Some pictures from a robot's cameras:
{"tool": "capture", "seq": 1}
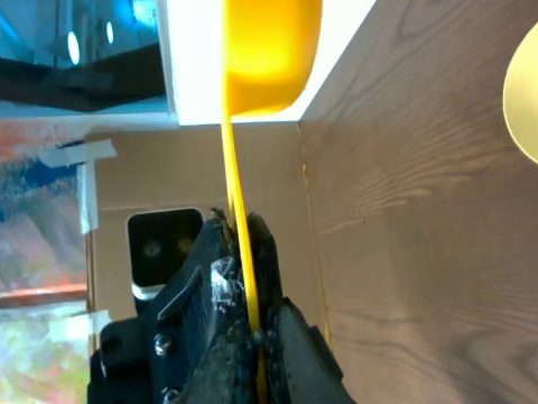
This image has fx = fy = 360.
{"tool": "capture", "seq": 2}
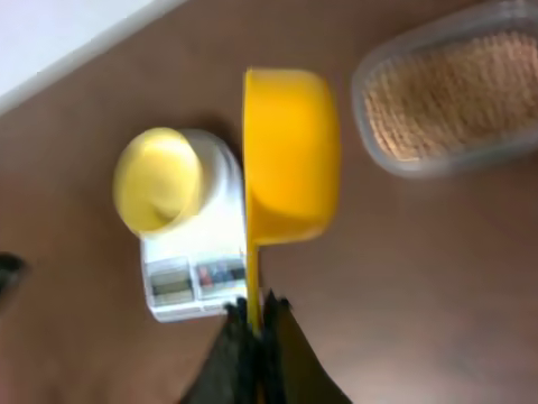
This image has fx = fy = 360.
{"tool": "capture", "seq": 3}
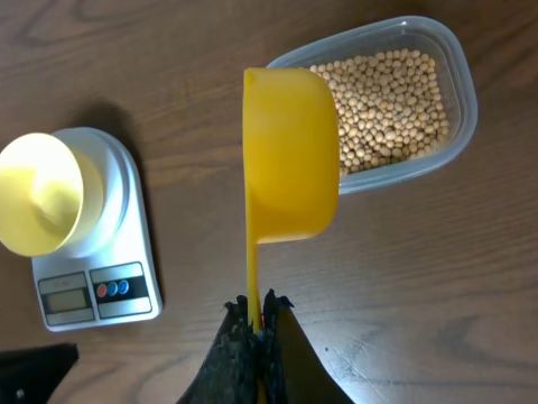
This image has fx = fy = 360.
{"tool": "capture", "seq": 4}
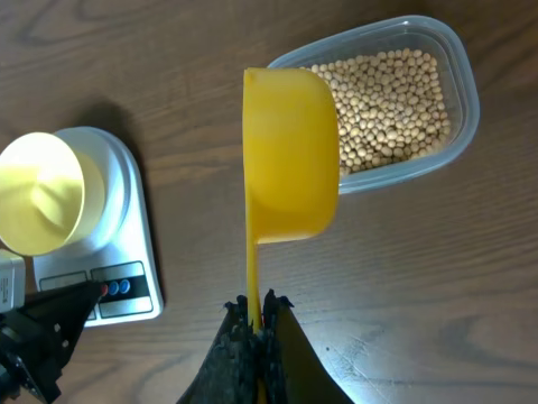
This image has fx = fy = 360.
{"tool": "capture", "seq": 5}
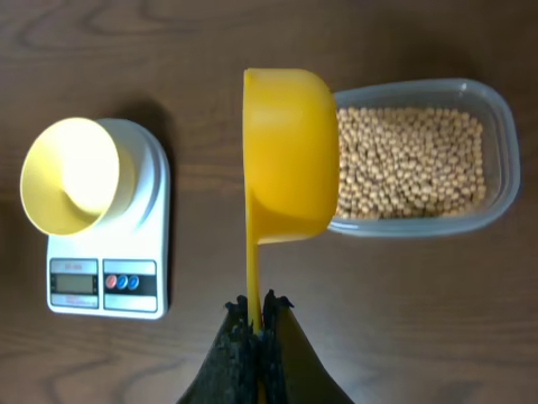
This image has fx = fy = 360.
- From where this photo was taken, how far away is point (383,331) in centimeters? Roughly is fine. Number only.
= 34
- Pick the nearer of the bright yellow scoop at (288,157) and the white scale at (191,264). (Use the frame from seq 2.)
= bright yellow scoop
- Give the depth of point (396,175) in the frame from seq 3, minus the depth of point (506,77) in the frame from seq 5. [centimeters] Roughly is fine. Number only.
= -8
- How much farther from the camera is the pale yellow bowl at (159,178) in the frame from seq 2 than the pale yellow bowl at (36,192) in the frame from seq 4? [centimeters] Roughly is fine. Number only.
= 7
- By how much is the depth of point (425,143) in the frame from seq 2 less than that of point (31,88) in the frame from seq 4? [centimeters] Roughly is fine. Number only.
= 14
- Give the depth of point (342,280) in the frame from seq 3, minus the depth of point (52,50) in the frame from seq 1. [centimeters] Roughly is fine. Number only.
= -38
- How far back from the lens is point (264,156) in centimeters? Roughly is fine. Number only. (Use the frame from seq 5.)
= 9
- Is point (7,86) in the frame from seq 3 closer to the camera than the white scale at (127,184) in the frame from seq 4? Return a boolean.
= false
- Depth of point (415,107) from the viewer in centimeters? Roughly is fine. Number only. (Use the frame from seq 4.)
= 30
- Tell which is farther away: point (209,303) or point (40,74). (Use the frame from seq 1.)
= point (40,74)
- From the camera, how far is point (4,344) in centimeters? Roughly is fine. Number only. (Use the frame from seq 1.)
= 82
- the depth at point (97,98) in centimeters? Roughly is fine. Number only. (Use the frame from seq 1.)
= 90
